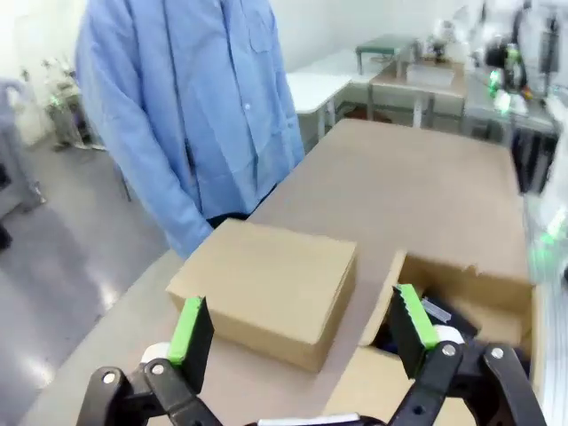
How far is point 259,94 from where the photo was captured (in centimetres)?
68.3

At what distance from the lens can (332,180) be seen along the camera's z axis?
79.0 cm

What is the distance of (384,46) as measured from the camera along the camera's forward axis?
6.456 feet

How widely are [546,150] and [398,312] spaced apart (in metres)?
2.079

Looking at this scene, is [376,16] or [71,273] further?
[376,16]

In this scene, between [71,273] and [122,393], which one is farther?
[71,273]

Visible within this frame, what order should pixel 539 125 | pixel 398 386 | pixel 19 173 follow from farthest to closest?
pixel 19 173
pixel 539 125
pixel 398 386

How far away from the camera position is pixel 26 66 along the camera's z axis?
3033 mm

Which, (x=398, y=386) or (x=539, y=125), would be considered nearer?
(x=398, y=386)

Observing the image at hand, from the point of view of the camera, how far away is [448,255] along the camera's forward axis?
0.549 metres

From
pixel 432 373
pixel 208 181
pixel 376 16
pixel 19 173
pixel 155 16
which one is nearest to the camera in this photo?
pixel 432 373

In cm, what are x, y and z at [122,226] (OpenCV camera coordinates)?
(-105.5, 5.9, 193.2)

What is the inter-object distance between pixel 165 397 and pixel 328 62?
2.623 m

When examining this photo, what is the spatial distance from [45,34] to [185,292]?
192.33 inches

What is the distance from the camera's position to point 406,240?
59.5cm

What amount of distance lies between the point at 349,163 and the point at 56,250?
6.742ft

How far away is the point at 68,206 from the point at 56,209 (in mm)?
147

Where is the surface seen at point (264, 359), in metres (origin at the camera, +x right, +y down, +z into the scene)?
(-0.029, 0.208, 0.440)

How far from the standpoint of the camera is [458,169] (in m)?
0.772

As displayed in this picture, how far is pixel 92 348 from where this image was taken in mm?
1238

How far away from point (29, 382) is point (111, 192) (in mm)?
1604

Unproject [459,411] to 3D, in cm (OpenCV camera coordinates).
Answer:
(18.0, 19.8, 25.3)

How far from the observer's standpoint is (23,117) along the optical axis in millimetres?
3337
